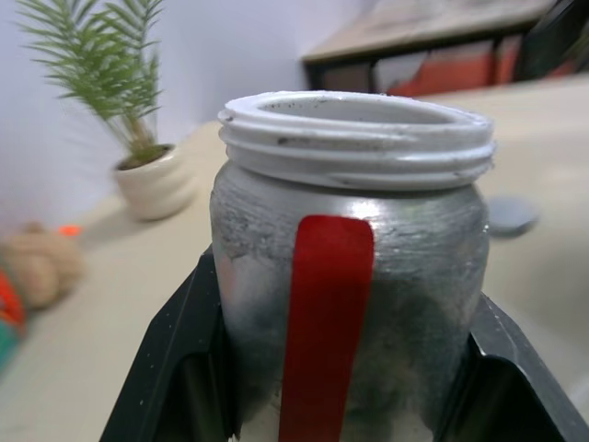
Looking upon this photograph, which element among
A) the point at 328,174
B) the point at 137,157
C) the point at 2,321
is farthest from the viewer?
the point at 137,157

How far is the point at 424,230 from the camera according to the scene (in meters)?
0.06

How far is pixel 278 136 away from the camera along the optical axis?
54 mm

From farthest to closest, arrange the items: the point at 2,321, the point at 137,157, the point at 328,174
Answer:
the point at 137,157
the point at 2,321
the point at 328,174

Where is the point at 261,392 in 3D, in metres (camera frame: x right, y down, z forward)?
(-0.006, 0.029, 0.061)

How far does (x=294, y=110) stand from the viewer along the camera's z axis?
72 mm

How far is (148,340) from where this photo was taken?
0.06 metres

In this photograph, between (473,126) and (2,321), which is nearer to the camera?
(473,126)

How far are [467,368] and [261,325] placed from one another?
0.117ft

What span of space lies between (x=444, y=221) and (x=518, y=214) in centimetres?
32.4

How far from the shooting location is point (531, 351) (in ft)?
0.20

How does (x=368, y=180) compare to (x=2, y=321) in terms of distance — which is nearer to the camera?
(x=368, y=180)

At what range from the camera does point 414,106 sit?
72 mm

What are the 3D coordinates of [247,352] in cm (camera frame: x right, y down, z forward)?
(-0.8, 2.2, 6.0)

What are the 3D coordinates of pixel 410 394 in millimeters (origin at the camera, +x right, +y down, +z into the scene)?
(19, 28, 59)

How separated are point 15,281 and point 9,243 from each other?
0.119ft

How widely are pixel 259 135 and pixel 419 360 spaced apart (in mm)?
43

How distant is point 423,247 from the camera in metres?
0.06

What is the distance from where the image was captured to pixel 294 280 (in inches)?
2.16

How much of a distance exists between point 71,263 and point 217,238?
0.40 m

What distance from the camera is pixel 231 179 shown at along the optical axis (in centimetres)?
6.0

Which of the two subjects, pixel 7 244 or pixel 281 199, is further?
pixel 7 244
